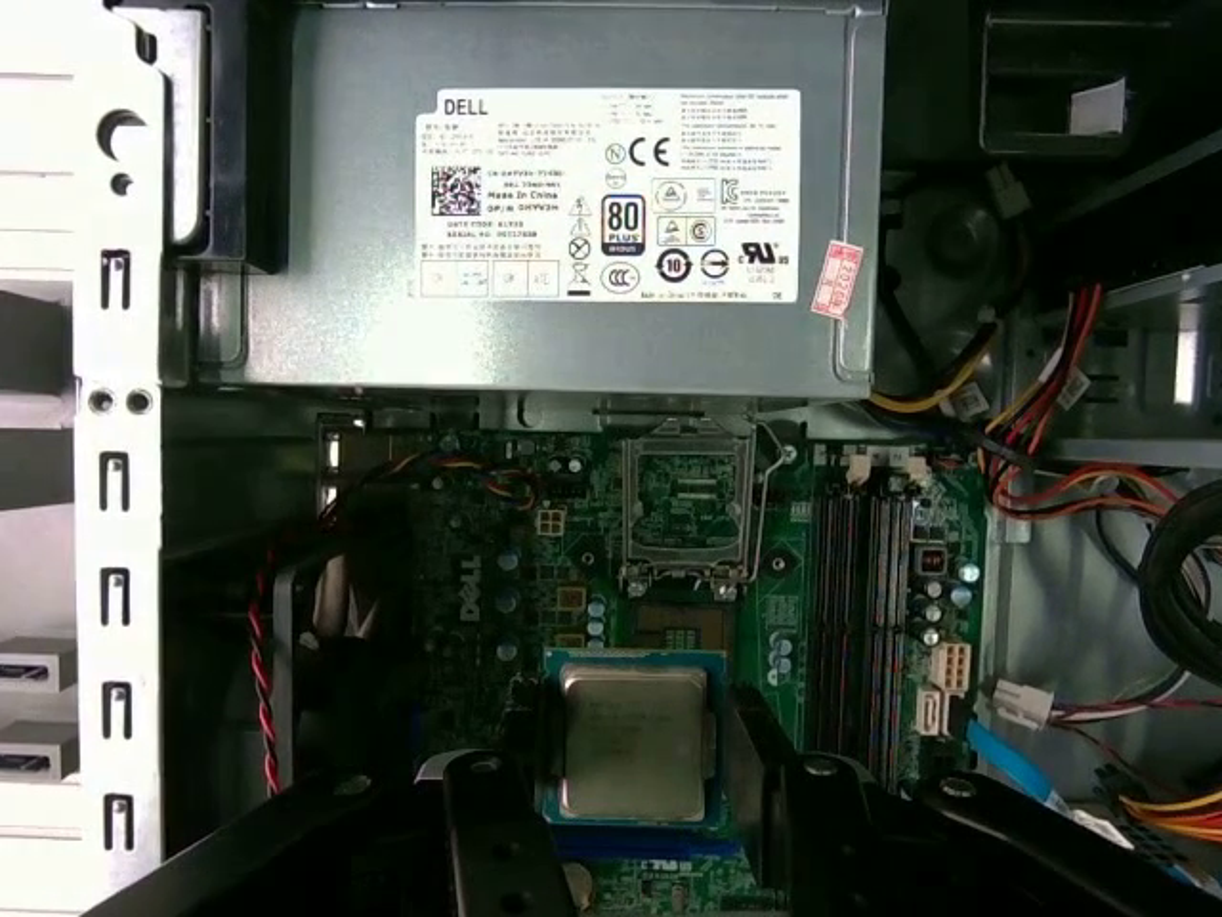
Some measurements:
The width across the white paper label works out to 4cm.
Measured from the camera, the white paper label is 15cm away.
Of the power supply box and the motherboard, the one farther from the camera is the motherboard.
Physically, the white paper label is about 8cm in length.
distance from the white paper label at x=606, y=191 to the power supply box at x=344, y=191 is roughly 5cm
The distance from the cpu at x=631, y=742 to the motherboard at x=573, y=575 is 14cm.
